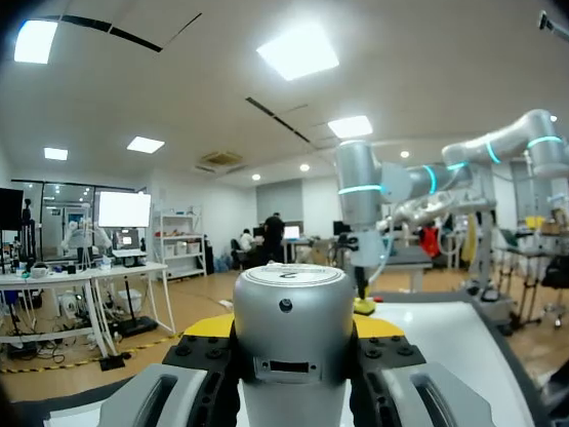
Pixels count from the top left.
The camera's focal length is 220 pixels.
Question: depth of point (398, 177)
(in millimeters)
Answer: 488 mm

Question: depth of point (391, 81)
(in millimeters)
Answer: 1945 mm

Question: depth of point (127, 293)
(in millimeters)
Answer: 1811 mm

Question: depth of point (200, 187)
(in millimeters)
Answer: 5354 mm

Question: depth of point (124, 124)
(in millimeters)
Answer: 2398 mm

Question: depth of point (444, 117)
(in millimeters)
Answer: 2441 mm

